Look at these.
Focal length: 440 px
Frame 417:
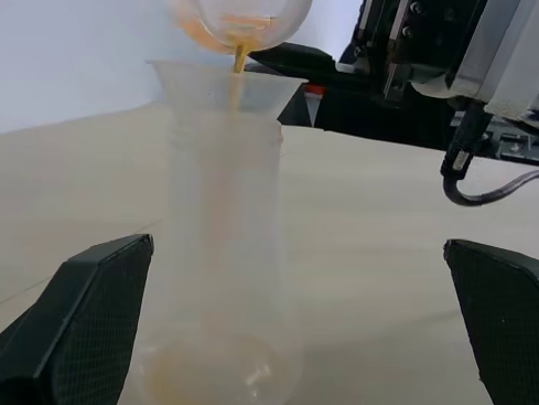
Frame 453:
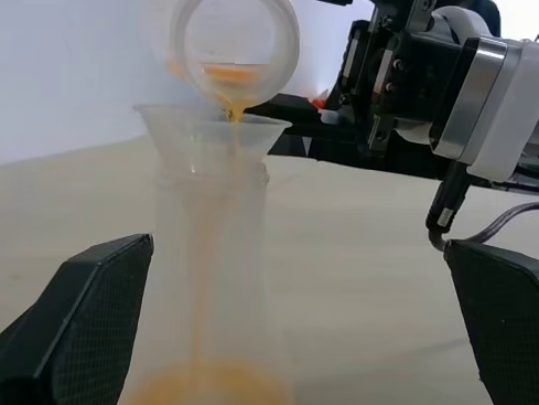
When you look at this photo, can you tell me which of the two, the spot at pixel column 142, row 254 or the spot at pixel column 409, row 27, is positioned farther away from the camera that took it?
The spot at pixel column 409, row 27.
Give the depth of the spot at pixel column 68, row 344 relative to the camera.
6.1 cm.
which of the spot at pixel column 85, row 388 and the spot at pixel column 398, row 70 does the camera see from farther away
The spot at pixel column 398, row 70.
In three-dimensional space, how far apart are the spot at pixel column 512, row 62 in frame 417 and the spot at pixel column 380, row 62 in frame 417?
5.5 cm.
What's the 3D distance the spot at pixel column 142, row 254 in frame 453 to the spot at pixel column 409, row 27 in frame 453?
14.2 cm.
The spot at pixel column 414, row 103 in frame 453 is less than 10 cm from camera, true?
No.
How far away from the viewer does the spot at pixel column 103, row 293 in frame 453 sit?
7.2 cm.
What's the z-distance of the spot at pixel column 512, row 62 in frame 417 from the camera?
17.2 cm.
